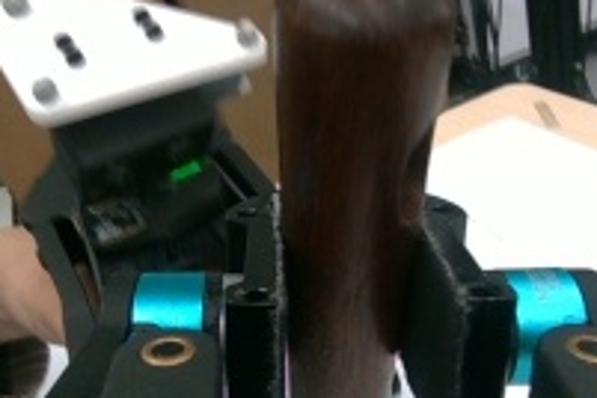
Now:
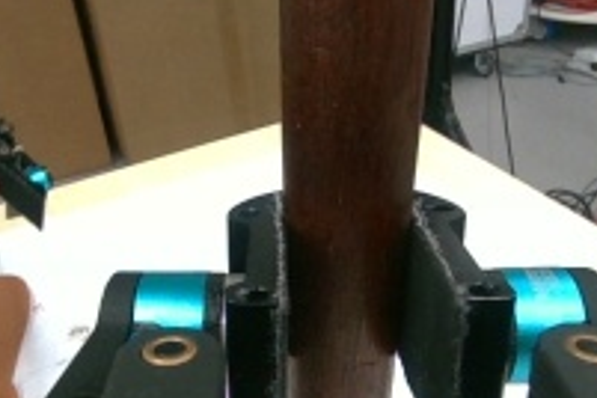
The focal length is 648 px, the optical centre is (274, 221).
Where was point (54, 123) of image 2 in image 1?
hidden
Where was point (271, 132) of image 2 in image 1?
hidden
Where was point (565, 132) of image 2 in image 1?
out of view
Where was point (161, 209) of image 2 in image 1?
hidden
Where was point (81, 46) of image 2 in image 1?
hidden
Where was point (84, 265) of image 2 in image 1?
hidden
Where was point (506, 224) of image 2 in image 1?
out of view
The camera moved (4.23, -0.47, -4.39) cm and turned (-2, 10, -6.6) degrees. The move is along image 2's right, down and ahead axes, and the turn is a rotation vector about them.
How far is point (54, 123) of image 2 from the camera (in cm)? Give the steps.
Match in image 1: hidden, so can't triangulate
Depth ≈ 198.8 cm
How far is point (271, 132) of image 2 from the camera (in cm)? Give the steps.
Match in image 1: hidden, so can't triangulate
Depth ≈ 76.3 cm
